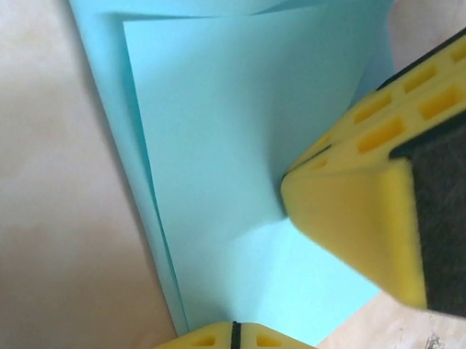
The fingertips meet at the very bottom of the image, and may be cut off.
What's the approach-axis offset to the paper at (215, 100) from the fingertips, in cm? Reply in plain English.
The axial distance from the jaws to the paper at (215, 100) is 1.6 cm.
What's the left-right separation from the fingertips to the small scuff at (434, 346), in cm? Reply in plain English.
The horizontal offset in the image from the tool tip to the small scuff at (434, 346) is 8.9 cm to the right.
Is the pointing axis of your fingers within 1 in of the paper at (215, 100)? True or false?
False.
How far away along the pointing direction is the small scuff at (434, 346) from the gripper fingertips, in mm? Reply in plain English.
In the gripper's forward direction, the gap from the tips to the small scuff at (434, 346) measures 48 mm.
